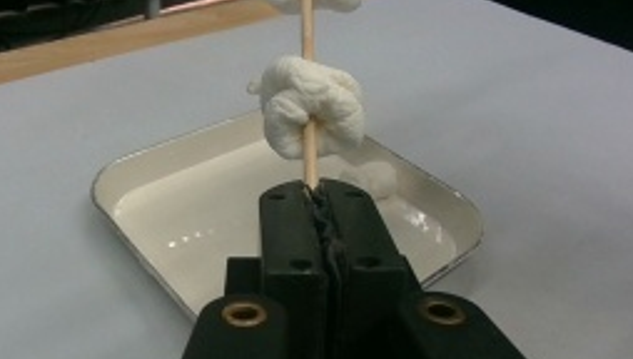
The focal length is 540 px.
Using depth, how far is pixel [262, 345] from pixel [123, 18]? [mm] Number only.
2210
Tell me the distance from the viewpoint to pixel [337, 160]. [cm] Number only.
32.2
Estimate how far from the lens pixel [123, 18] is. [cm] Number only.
204.7
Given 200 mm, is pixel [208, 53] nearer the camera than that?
No.
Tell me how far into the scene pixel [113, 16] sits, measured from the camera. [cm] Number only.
205.0
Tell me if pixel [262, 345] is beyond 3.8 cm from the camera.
Yes.
